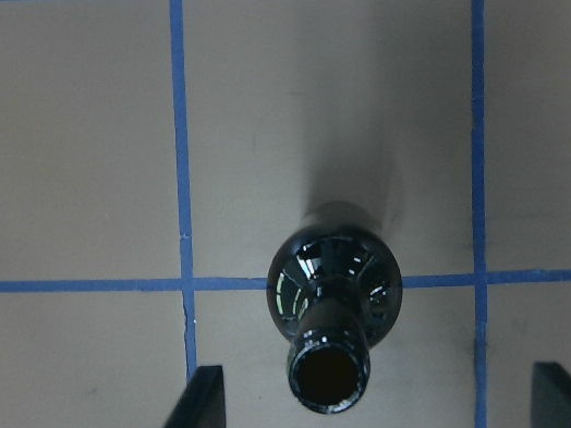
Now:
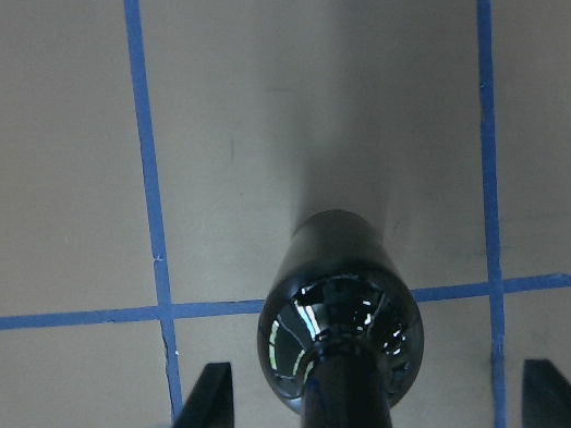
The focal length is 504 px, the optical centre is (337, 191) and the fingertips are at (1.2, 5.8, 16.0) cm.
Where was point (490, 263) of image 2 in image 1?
[476, 256]
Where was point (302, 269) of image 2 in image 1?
[305, 231]
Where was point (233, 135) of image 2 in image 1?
[256, 131]
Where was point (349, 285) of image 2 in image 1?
[344, 245]
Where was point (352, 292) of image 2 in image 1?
[346, 250]
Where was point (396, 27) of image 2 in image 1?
[400, 45]
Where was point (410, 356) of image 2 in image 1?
[388, 310]
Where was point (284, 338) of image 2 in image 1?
[288, 286]
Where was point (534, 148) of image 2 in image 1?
[519, 155]
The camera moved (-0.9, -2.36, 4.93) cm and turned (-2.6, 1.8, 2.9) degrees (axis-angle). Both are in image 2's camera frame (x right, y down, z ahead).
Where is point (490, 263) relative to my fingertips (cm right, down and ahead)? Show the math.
Match in image 1: (476, 256)
Lens distortion: small
With the camera's turn undone = (476, 256) rotated by (2.6, -1.8, -2.9) degrees = (461, 226)
Parallax in y = 226 - 263 = -37 px
Pixels from centre = 226 - 191 = 35 px
Depth = (focal length * move down - pixels from centre * move ahead) / parallax = (504 * (-2.36) - 35 * 4.93) / (-37) = (-1189.44 - 172.55) / (-37) = -1361.99 / (-37) = 36.8 cm
Right of the camera = (x - centre x) * depth / focal length = (490 - 337) * 36.8 / 504 = 11.2 cm
Down from the camera = (y - centre y) * depth / focal length = (263 - 191) * 36.8 / 504 = 5.3 cm
Offset = (right, down, depth) - fingertips = (11.2, 5.3, 36.8) - (1.2, 5.8, 16.0) = (10.0, -0.5, 20.8) cm
Would the fingertips close on that exact spot? no
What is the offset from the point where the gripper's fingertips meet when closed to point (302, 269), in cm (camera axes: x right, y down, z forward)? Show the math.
Match in image 1: (305, 231)
Lens distortion: small
With the camera's turn undone = (305, 231) rotated by (2.6, -1.8, -2.9) degrees = (291, 210)
Parallax in y = 210 - 269 = -59 px
Pixels from centre = 210 - 191 = 19 px
Depth = (focal length * move down - pixels from centre * move ahead) / parallax = (504 * (-2.36) - 19 * 4.93) / (-59) = (-1189.44 - 93.67) / (-59) = -1283.11 / (-59) = 21.7 cm
Right of the camera = (x - centre x) * depth / focal length = (302 - 337) * 21.7 / 504 = -1.5 cm
Down from the camera = (y - centre y) * depth / focal length = (269 - 191) * 21.7 / 504 = 3.4 cm
Offset = (right, down, depth) - fingertips = (-1.5, 3.4, 21.7) - (1.2, 5.8, 16.0) = (-2.7, -2.4, 5.7) cm
Would the fingertips close on that exact spot? no
